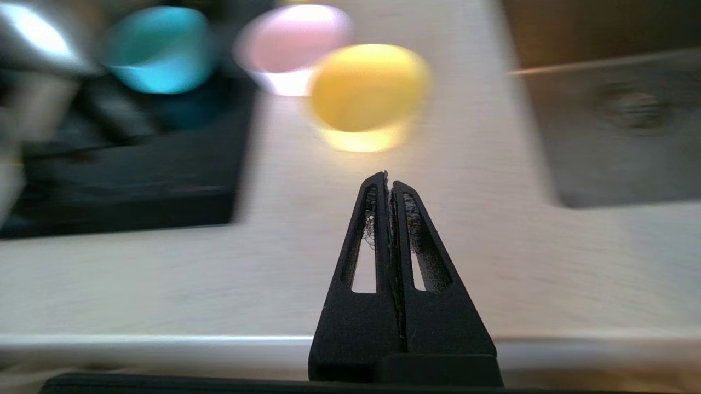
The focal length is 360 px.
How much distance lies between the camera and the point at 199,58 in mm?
438

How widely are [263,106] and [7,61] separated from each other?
43.6 centimetres

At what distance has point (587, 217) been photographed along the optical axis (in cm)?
29.9

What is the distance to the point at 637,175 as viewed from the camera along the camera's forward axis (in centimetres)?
31.6

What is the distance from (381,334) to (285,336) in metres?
0.249

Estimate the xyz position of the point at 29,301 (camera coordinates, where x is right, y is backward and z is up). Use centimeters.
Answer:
(-34.0, -36.6, -10.5)

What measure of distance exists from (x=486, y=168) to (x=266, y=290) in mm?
236

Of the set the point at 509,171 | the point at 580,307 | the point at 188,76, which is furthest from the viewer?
the point at 188,76

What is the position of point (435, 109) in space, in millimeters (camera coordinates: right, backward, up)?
(89, -389, 101)

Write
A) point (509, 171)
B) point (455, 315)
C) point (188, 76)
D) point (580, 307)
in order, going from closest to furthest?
point (455, 315) → point (580, 307) → point (509, 171) → point (188, 76)

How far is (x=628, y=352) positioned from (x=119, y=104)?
2.061 ft

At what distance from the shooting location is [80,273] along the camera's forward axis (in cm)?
37.1

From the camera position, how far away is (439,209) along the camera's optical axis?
1.079ft

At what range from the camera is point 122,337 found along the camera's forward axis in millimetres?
329

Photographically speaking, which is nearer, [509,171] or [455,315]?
[455,315]

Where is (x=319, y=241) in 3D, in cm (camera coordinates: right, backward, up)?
(-3.3, -33.7, -3.8)

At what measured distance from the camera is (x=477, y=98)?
385mm

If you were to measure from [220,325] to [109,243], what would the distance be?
0.173m

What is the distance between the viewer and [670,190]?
300 mm

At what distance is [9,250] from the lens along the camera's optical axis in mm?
402

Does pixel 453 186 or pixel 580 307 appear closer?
pixel 580 307

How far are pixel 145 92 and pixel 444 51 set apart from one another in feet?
1.327

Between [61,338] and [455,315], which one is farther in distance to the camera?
[61,338]
